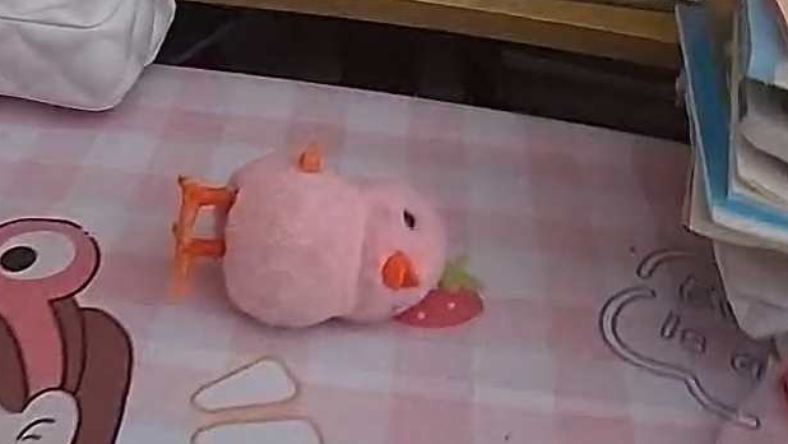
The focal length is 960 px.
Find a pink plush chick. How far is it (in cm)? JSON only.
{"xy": [310, 244], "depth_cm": 29.0}
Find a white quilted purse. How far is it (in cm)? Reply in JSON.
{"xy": [49, 19], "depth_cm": 37.4}
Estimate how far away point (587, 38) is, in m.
0.429
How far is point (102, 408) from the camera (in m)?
0.284
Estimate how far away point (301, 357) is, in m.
0.305
